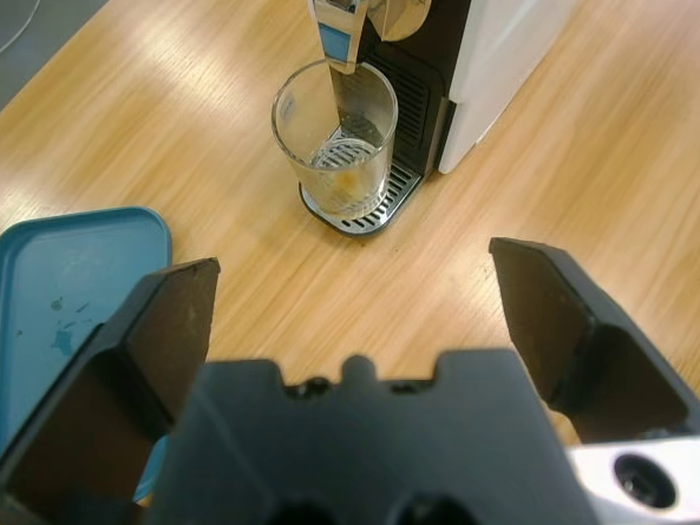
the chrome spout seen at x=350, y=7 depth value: 6.0 inches
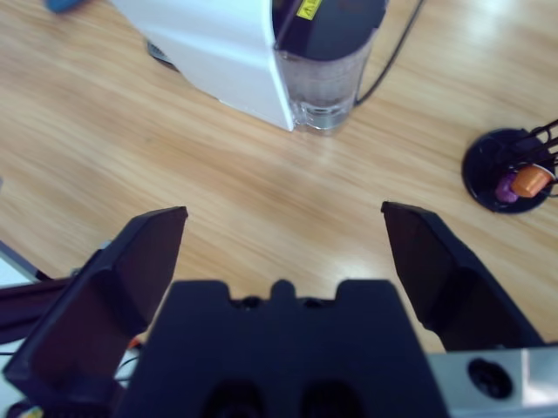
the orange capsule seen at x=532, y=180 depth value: 10.3 inches
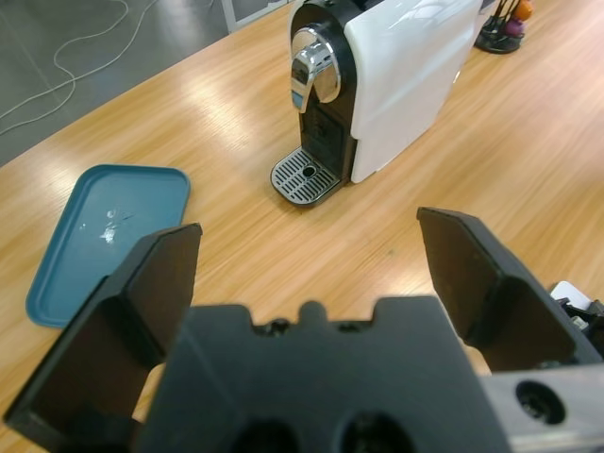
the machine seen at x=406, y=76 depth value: 11.4 inches
